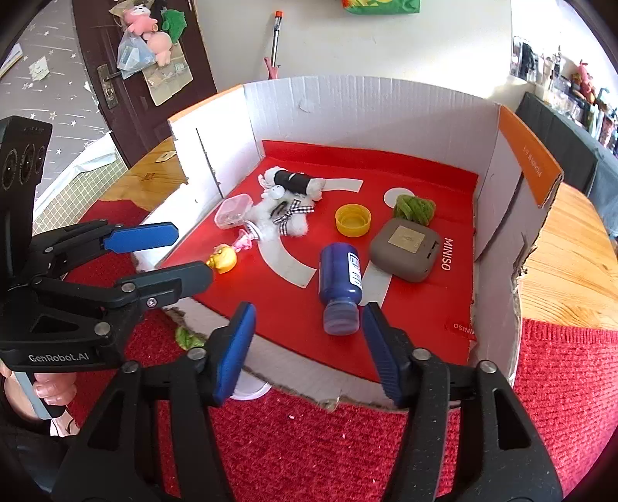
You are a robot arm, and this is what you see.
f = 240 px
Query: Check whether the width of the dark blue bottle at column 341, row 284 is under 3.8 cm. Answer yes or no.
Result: Yes
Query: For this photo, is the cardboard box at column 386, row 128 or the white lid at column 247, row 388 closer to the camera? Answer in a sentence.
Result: Depth-wise, of the cardboard box at column 386, row 128 and the white lid at column 247, row 388, the nearer is the white lid.
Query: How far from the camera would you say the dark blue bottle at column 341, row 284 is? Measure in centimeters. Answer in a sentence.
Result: The distance from the camera to the dark blue bottle at column 341, row 284 is 13.9 cm.
